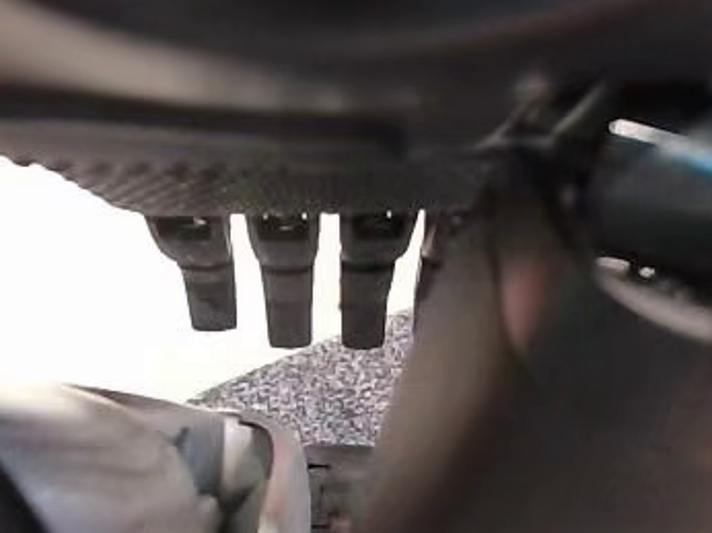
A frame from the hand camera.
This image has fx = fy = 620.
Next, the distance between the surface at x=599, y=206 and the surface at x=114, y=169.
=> 5.2 cm
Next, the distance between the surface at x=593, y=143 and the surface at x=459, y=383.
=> 2.4 cm
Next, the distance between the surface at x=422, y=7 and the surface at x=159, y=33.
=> 2.1 cm
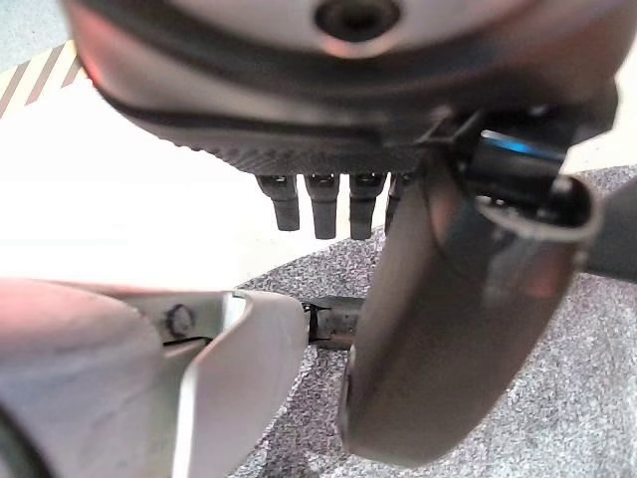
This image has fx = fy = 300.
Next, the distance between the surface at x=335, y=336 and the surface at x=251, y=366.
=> 26.9 cm
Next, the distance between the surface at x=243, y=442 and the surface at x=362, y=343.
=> 5.1 cm
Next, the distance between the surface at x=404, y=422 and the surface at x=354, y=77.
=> 7.4 cm
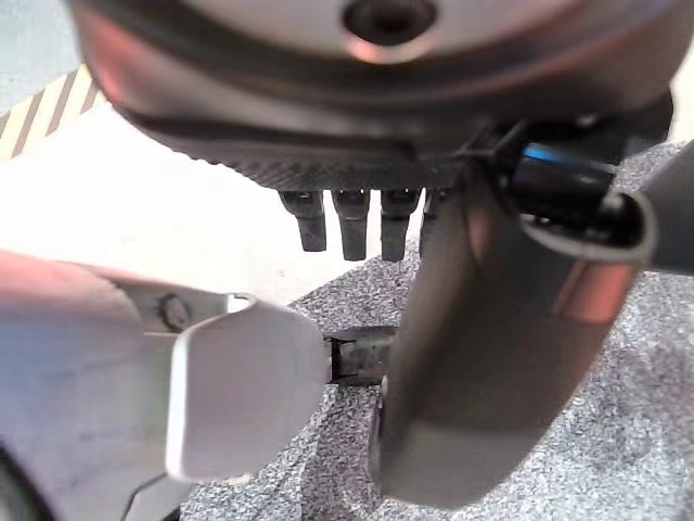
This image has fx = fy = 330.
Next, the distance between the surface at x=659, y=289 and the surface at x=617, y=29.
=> 48.7 cm
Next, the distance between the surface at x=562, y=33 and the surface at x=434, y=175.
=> 3.2 cm
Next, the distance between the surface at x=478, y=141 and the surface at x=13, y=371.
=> 10.0 cm
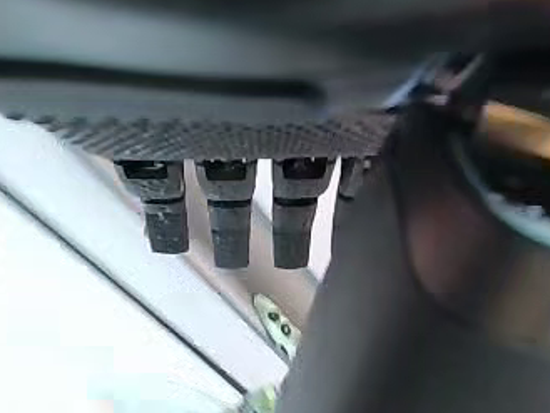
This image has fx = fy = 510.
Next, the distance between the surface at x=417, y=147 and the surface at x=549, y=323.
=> 2.2 cm
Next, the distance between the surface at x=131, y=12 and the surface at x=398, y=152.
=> 3.1 cm
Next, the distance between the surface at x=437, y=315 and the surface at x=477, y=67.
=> 2.6 cm
